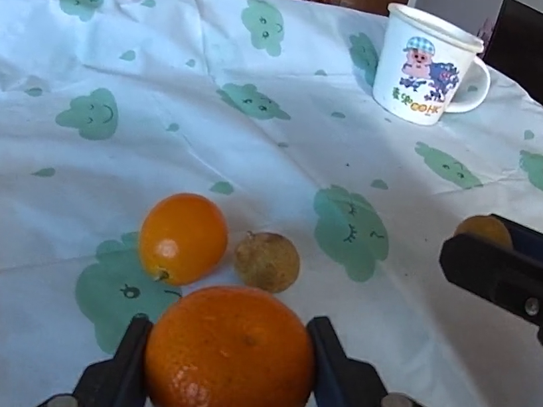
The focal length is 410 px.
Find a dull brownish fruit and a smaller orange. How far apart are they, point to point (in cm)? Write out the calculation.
Dull brownish fruit: at (267, 261), depth ≈ 16.4 cm
Smaller orange: at (184, 238), depth ≈ 15.9 cm
Difference across the image ≈ 3.4 cm
Depth difference = 16.4 - 15.9 = 0.5 cm
Distance = √(difference across the image² + depth difference²) = √(3.4² + 0.5²) = 3.4 cm
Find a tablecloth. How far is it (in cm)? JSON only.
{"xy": [123, 83], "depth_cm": 29.1}
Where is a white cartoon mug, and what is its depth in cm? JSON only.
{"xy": [425, 64], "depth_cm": 31.0}
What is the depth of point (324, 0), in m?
3.012
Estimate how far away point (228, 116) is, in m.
0.275
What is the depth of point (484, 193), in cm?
28.0
